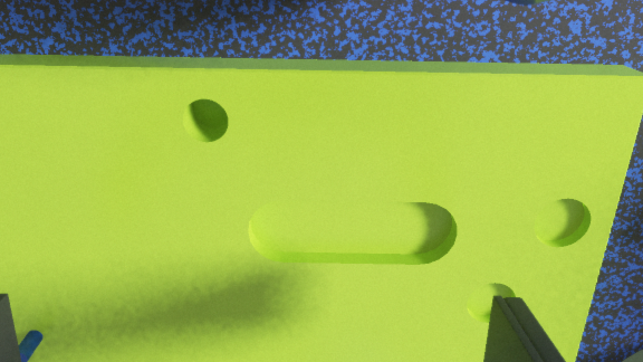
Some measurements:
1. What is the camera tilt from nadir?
approx. 25°
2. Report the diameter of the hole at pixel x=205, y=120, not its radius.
approx. 1.0 cm
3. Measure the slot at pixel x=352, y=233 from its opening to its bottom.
approx. 0.5 cm
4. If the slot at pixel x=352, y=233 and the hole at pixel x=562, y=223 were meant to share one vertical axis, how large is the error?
approx. 5.0 cm
